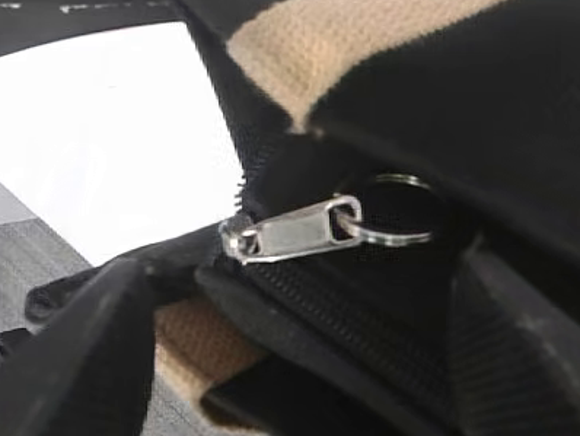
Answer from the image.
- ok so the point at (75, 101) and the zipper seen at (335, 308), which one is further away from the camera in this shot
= point at (75, 101)
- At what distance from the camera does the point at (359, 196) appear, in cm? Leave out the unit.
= 14.1
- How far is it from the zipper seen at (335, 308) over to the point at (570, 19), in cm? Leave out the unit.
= 8.0
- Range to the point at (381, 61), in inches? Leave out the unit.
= 5.5
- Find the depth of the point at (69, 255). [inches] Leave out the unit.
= 70.5
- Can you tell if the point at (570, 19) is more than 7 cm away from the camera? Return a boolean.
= True
